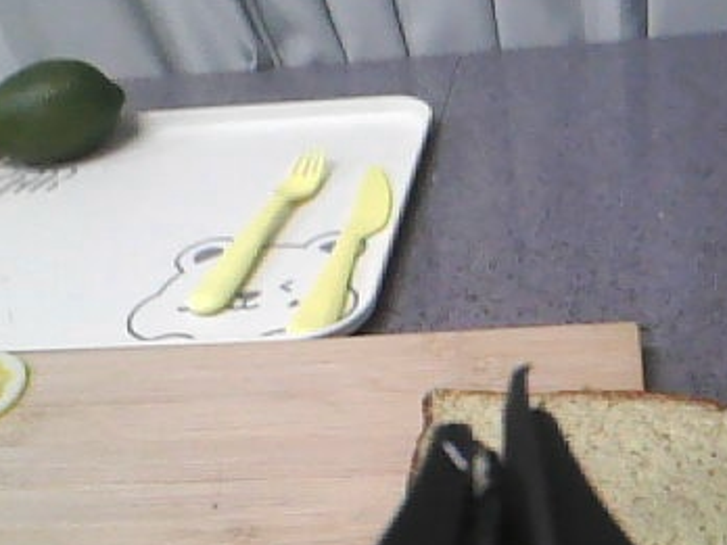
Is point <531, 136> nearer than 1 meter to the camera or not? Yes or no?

Yes

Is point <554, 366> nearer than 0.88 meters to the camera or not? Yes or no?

Yes

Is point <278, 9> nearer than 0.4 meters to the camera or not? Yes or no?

No

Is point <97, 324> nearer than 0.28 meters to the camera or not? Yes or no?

No

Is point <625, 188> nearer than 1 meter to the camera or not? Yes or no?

Yes

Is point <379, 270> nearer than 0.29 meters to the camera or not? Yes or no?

No

